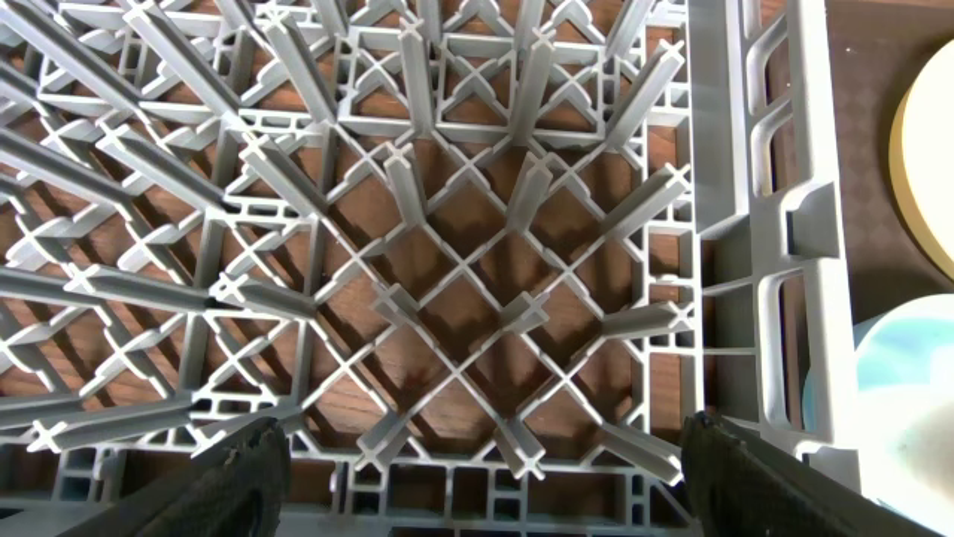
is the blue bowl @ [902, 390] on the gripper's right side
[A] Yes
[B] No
A
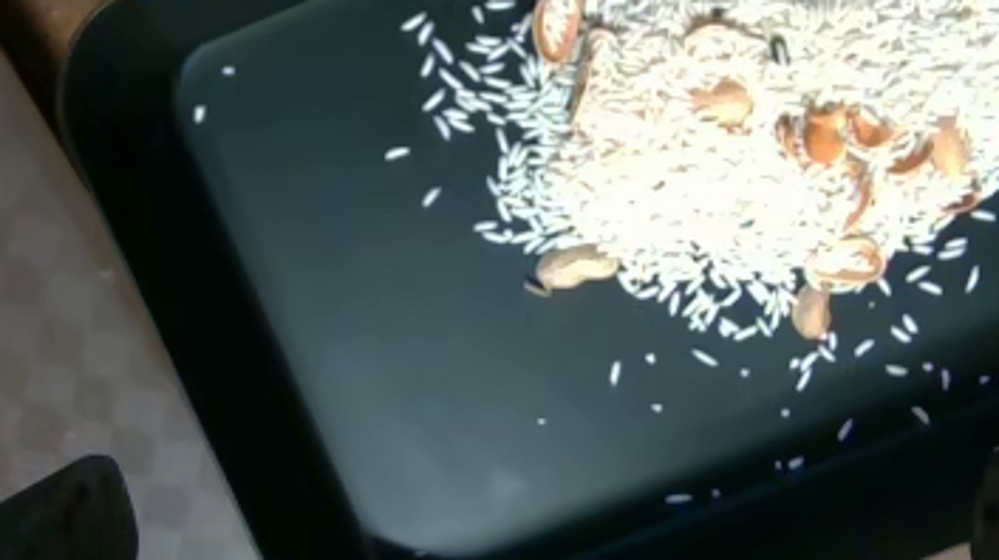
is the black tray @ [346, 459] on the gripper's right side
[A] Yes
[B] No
B
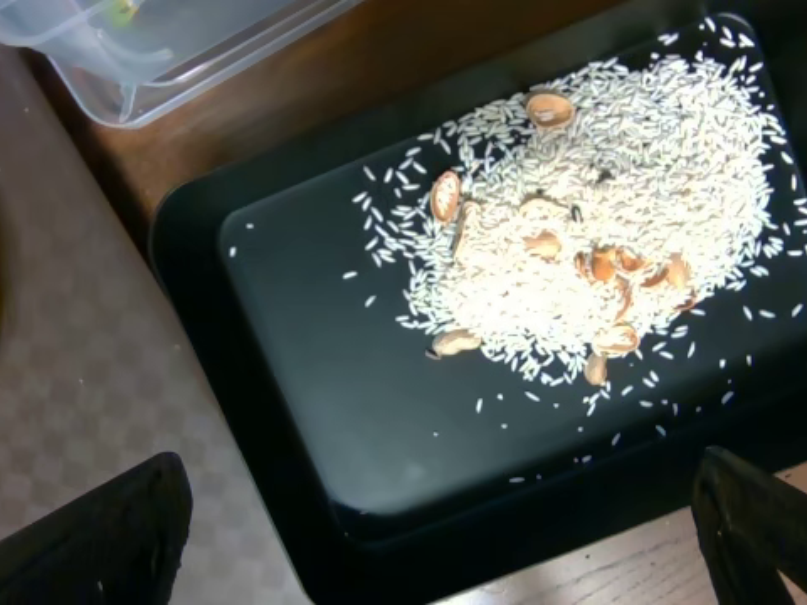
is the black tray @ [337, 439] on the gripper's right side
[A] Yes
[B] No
B
